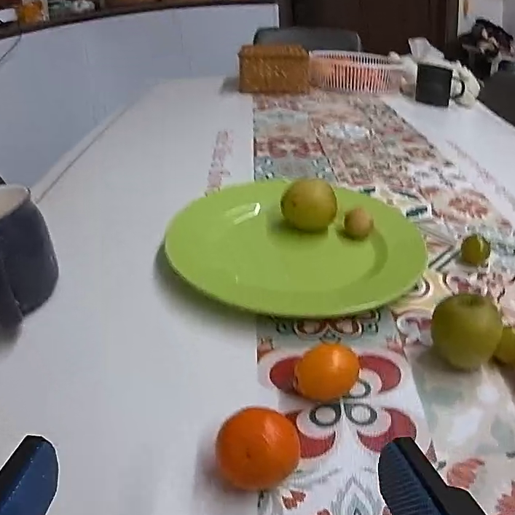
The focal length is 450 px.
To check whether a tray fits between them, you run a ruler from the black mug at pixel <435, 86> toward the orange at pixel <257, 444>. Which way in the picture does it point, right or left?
left
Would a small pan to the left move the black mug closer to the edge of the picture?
yes
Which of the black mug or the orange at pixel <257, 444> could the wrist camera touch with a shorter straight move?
the orange
